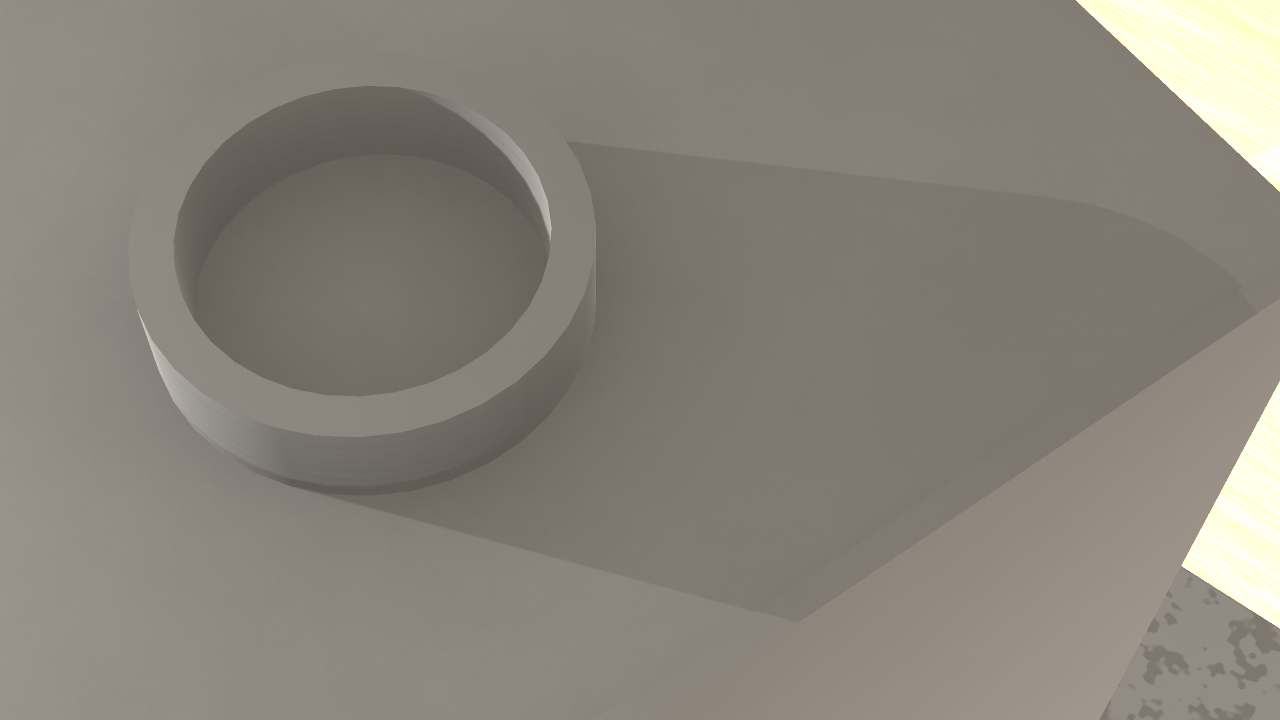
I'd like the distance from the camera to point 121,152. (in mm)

465

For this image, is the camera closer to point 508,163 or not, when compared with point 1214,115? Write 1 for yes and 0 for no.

1

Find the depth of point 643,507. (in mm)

421

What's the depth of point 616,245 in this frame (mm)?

454

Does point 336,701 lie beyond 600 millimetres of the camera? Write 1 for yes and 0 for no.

0

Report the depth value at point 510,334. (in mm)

414

